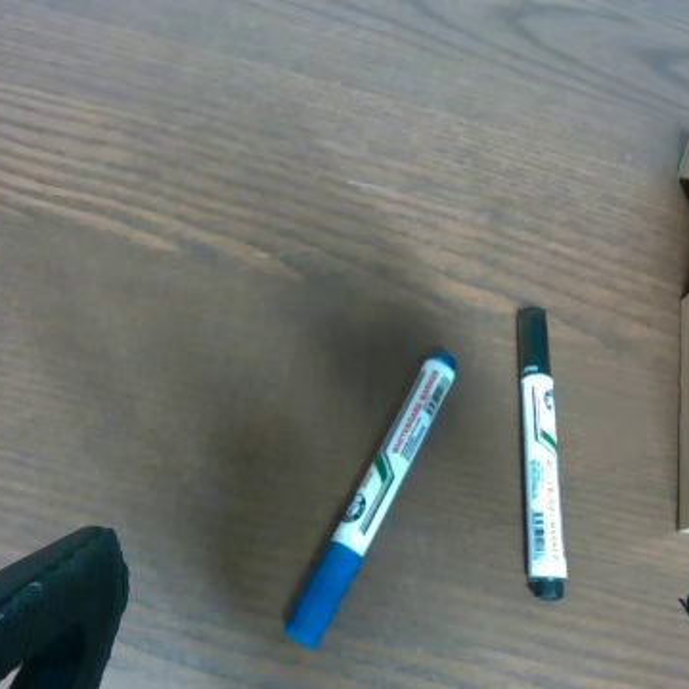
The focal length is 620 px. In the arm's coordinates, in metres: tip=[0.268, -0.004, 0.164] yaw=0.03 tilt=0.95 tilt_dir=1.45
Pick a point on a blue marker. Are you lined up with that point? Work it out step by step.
Blue marker: at (335, 573)
Where the gripper would land if it went straight down: (315, 623)
Gap right in the image ≈ 0.007 m
Gap up in the image ≈ 0.019 m
Image right, in the arm's axes = (cos(yaw), sin(yaw)) = (cos(0.03), sin(0.03)) = (1.000, 0.030)
Image up, in the arm's axes = (-sin(yaw), cos(yaw)) = (-0.030, 1.000)
Move = gap right * image right + gap up * image up = 0.007 * (1.000, 0.030) + 0.019 * (-0.030, 1.000) = (0.006, 0.019) m
Goal = tip + move = (0.268, -0.004) + (0.006, 0.019) = (0.274, 0.015) m
Length of the move = sqrt(0.006^2 + 0.019^2) = 0.01992 m
Lined up (within 0.02 m)? 0.01992 < 0.02, so yes
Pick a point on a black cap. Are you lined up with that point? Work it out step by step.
Black cap: at (531, 316)
Where the gripper would land if it went straight down: (315, 623)
Gap right in the image ≈ 0.099 m
Gap up in the image ≈ 0.147 m
Image right, in the arm's axes = (cos(yaw), sin(yaw)) = (cos(0.03), sin(0.03)) = (1.000, 0.030)
Image up, in the arm's axes = (-sin(yaw), cos(yaw)) = (-0.030, 1.000)
Move = gap right * image right + gap up * image up = 0.099 * (1.000, 0.030) + 0.147 * (-0.030, 1.000) = (0.095, 0.150) m
Goal = tip + move = (0.268, -0.004) + (0.095, 0.150) = (0.363, 0.146) m
Length of the move = sqrt(0.095^2 + 0.150^2) = 0.178 m
Lined up (within 0.02 m)? 0.178 >= 0.02, so no
